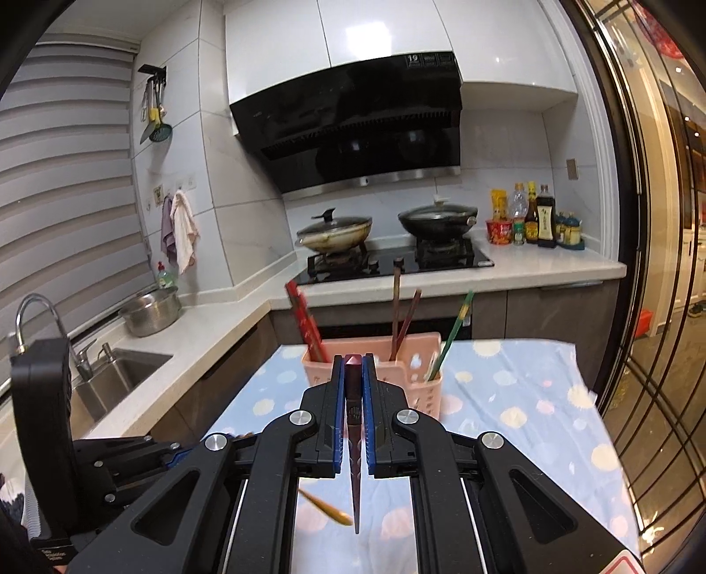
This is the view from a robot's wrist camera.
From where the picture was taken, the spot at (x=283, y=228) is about one hundred thirty-seven centimetres away.
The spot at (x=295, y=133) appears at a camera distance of ninety-two centimetres.
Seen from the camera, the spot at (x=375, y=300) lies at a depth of eighty-five centimetres.
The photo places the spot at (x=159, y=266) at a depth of ninety-four centimetres.
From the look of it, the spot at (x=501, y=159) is one hundred nine centimetres from the camera.
